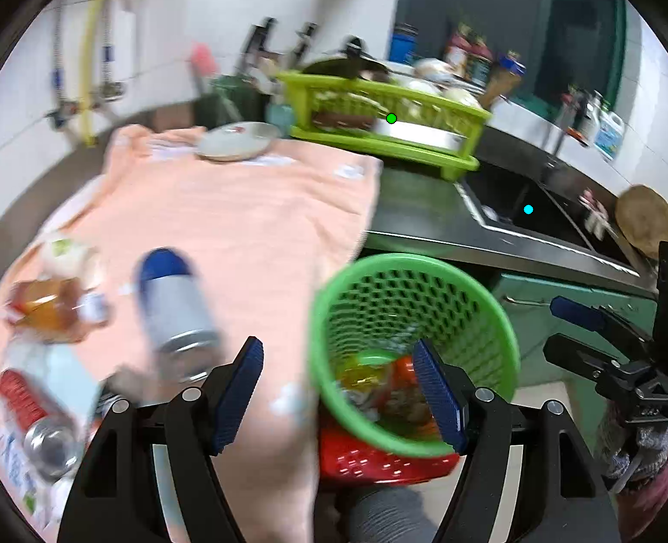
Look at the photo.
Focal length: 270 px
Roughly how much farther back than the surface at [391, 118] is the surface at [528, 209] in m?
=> From the camera, the surface at [528, 209] is more distant than the surface at [391, 118] by 0.296 metres.
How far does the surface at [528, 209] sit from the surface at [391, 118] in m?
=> The real-world distance between the surface at [391, 118] and the surface at [528, 209] is approximately 0.649 metres.
